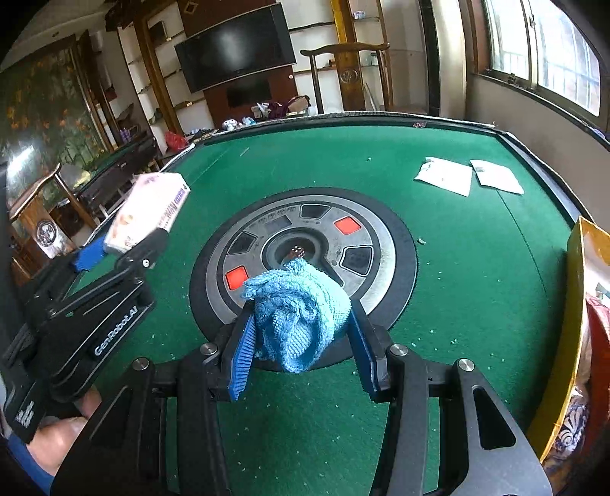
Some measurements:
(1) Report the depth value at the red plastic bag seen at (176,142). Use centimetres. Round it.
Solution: About 238 cm from the camera.
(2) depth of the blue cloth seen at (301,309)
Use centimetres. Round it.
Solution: Estimated at 9 cm.
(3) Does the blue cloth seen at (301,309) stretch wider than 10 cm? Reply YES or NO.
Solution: NO
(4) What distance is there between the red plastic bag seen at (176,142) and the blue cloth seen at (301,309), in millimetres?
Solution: ~3056 mm
